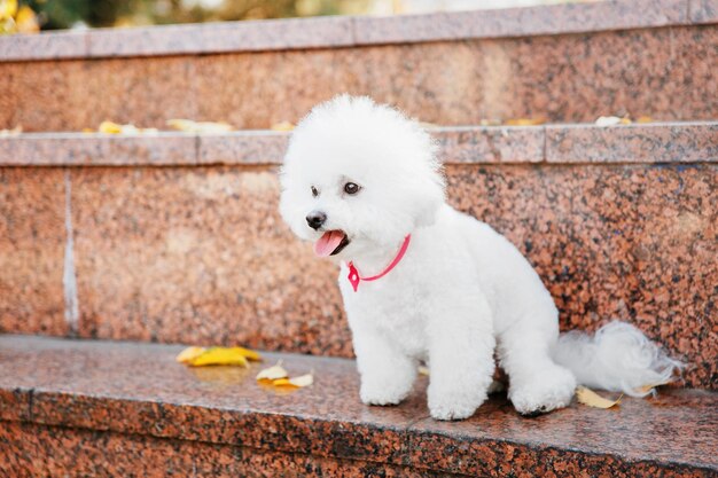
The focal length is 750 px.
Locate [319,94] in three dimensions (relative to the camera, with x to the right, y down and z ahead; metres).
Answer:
(-0.22, -0.81, 4.22)

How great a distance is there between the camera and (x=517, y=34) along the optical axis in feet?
12.6

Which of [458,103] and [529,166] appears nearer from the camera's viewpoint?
[529,166]

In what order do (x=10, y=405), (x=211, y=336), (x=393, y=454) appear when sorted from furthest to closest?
(x=211, y=336)
(x=10, y=405)
(x=393, y=454)

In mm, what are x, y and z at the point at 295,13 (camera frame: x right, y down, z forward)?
(-1028, -3648, 12133)

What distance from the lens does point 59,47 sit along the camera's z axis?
4.49 meters

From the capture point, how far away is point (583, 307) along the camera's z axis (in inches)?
116

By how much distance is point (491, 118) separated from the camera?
3.96 m

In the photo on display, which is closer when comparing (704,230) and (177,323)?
(704,230)

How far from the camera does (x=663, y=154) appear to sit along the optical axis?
2.79m

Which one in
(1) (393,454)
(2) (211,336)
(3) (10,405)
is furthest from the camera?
(2) (211,336)

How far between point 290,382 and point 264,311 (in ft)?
1.95

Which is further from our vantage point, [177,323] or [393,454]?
[177,323]

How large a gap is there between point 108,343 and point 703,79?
3.12 metres

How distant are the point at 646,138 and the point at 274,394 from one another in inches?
66.1

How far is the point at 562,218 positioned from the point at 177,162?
5.77 feet

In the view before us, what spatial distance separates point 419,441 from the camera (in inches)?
92.2

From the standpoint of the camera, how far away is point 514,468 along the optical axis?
7.33 feet

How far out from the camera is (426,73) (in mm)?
4086

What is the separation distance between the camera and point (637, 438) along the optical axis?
7.40ft

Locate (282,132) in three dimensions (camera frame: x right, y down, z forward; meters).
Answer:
(-0.34, -0.48, 3.37)

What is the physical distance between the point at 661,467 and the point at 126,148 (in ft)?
8.73

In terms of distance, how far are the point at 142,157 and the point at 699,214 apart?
7.93 ft
